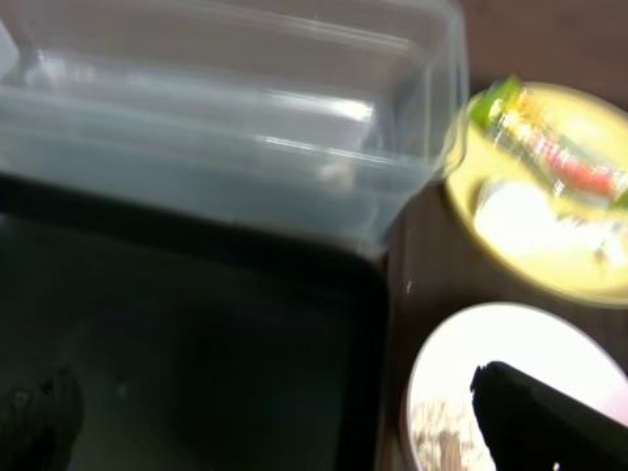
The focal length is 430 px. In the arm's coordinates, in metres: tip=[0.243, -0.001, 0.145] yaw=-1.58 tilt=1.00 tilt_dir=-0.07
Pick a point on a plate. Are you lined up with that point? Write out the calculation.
Plate: pixel (569, 275)
Where the gripper would land, going straight down: (243, 445)
Gap right in the picture ≈ 0.215 m
Gap up in the picture ≈ 0.106 m
Picture right, in the arm's axes = (cos(yaw), sin(yaw)) = (cos(-1.58), sin(-1.58)) = (-0.009, -1.000)
Picture up, in the arm's axes = (-sin(yaw), cos(yaw)) = (1.000, -0.009)
Move = gap right · picture right + gap up · picture up = 0.215 · (-0.009, -1.000) + 0.106 · (1.000, -0.009) = (0.104, -0.216) m
Goal = tip + move = (0.243, -0.001) + (0.104, -0.216) = (0.347, -0.217) m
Distance to move = √(0.104² + (-0.216)²) = 0.240 m
Lined up (within 0.02 m)? 0.240 ≥ 0.02, so no
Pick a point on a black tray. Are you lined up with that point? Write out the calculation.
Black tray: pixel (209, 321)
Where the gripper would land, going straight down: (243, 445)
Gap right in the picture ≈ -0.024 m
Gap up in the picture ≈ 0.067 m
Picture right, in the arm's axes = (cos(yaw), sin(yaw)) = (cos(-1.58), sin(-1.58)) = (-0.009, -1.000)
Picture up, in the arm's axes = (-sin(yaw), cos(yaw)) = (1.000, -0.009)
Move = gap right · picture right + gap up · picture up = -0.024 · (-0.009, -1.000) + 0.067 · (1.000, -0.009) = (0.067, 0.023) m
Goal = tip + move = (0.243, -0.001) + (0.067, 0.023) = (0.310, 0.022) m
Distance to move = √(0.067² + 0.023²) = 0.071 m
Lined up (within 0.02 m)? 0.071 ≥ 0.02, so no
